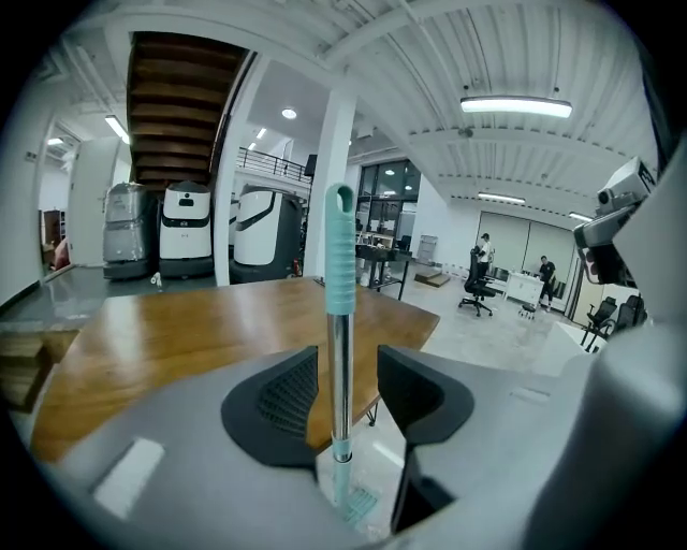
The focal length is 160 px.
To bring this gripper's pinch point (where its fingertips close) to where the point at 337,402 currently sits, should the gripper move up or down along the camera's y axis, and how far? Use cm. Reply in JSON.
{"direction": "down", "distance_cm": 7.5}

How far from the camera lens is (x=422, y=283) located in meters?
4.049

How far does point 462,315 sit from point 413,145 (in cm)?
303.1

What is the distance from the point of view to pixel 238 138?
0.942 m

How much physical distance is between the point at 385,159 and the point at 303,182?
152.81 inches

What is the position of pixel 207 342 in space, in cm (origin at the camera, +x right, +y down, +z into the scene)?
(-29.1, 15.2, 26.3)

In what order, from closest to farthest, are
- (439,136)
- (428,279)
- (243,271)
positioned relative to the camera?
1. (243,271)
2. (439,136)
3. (428,279)

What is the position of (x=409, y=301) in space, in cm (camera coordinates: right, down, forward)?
(110.6, 54.4, 269.3)

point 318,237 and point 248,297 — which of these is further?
point 318,237

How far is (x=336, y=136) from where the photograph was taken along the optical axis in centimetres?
130.0

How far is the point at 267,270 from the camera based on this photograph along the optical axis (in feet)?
5.339

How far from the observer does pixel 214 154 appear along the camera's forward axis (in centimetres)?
174.8

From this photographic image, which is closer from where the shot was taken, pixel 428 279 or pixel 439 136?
pixel 439 136

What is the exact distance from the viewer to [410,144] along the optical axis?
2295 mm

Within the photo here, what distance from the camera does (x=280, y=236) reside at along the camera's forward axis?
1.655m

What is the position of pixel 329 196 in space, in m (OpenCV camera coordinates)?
(-0.013, -0.055, 0.113)

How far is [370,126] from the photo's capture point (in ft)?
16.074

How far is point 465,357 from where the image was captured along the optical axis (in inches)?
52.65

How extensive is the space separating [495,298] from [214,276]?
5909mm

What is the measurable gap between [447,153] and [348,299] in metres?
3.795

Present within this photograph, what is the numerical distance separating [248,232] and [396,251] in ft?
5.721

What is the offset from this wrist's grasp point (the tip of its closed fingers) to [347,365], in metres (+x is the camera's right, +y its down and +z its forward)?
(-0.007, 0.029, 0.018)

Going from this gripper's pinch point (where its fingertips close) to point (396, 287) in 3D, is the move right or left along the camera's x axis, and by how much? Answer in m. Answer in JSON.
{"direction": "right", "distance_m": 1.067}

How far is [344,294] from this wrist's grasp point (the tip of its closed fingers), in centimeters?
3.8

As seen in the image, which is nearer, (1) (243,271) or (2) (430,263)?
(1) (243,271)

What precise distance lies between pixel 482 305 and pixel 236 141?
4.106 metres

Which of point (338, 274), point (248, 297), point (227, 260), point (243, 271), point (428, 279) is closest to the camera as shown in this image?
point (338, 274)
